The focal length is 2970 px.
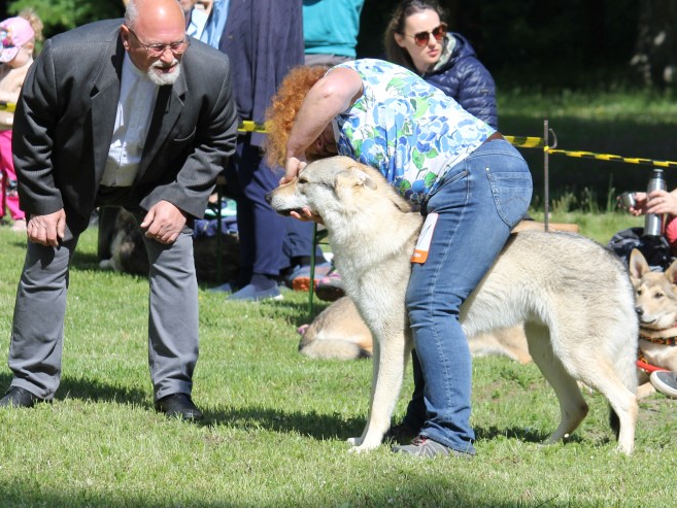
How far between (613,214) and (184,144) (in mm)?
16736

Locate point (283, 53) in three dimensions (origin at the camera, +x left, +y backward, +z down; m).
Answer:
(0.36, -19.48, -1.32)

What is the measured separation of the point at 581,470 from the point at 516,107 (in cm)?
4382

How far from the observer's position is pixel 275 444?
1218 cm

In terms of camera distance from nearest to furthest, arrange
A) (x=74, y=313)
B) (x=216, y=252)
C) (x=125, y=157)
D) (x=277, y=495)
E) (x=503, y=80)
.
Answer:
(x=277, y=495)
(x=125, y=157)
(x=74, y=313)
(x=216, y=252)
(x=503, y=80)

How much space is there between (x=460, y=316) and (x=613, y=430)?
1.35 metres

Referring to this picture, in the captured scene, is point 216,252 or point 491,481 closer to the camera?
point 491,481

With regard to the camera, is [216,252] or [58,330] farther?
[216,252]

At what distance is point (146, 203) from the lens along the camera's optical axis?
42.6 ft

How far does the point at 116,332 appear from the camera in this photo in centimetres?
1749

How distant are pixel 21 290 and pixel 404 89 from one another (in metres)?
2.38

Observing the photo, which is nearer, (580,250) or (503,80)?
(580,250)

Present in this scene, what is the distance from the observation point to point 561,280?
474 inches

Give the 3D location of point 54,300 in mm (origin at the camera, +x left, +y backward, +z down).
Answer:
(1246, -13044, 203)

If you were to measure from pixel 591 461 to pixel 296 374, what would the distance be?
3.70 metres

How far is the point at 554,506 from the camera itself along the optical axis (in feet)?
34.9

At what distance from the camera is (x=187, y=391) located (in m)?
13.2

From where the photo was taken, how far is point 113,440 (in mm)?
11990

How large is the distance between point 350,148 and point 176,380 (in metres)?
1.91

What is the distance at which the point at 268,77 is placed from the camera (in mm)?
19482

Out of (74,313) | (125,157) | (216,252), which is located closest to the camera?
(125,157)

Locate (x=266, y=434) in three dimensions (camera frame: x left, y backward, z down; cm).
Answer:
(31, -1259, 76)

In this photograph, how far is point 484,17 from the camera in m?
77.1
